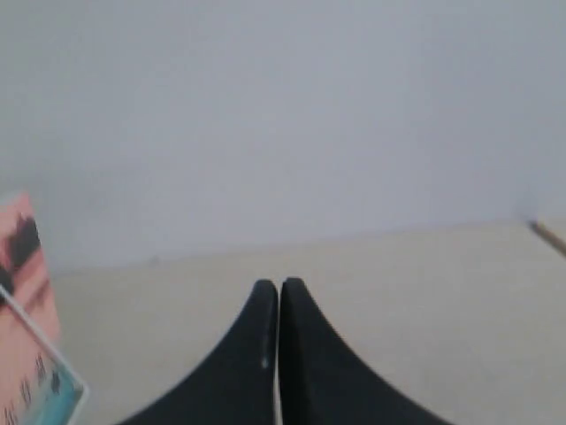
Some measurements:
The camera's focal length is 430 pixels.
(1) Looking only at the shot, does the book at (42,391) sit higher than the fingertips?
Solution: no
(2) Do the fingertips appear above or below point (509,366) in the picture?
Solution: above
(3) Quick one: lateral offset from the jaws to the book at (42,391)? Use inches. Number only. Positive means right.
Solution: -8.3
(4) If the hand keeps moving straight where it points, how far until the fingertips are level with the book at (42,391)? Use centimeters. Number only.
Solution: 20.7
